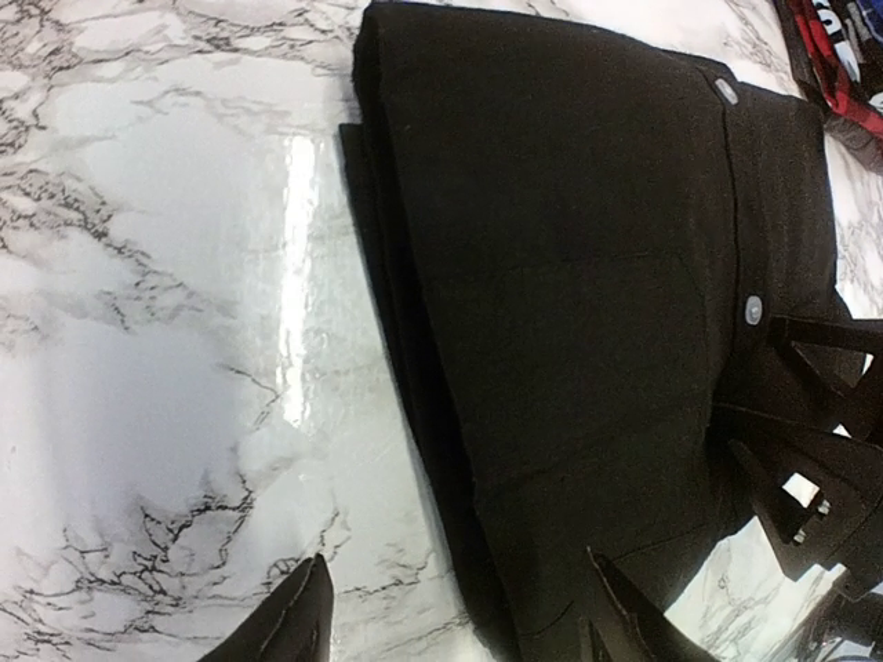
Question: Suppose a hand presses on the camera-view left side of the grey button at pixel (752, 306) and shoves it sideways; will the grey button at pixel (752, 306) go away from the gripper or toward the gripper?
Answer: Away from the gripper.

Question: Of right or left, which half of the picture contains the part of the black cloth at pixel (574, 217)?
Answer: Right.

